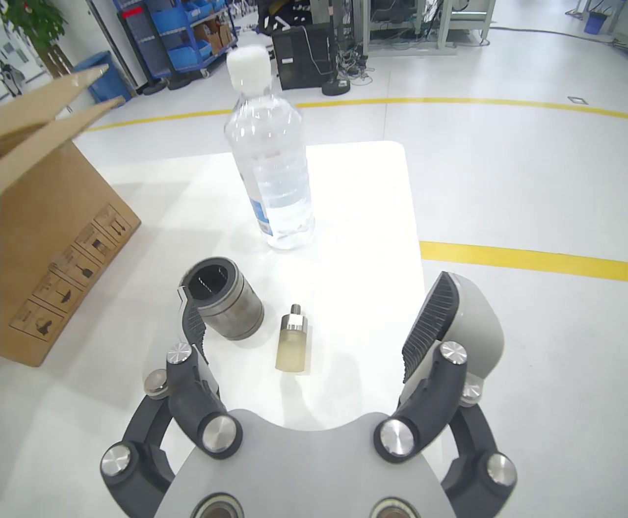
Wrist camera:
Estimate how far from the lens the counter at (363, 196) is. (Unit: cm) 32.9
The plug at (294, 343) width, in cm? 2.4
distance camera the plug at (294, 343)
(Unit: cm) 20.7
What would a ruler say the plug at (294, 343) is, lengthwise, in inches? 2.3
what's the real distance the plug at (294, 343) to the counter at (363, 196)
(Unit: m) 0.219
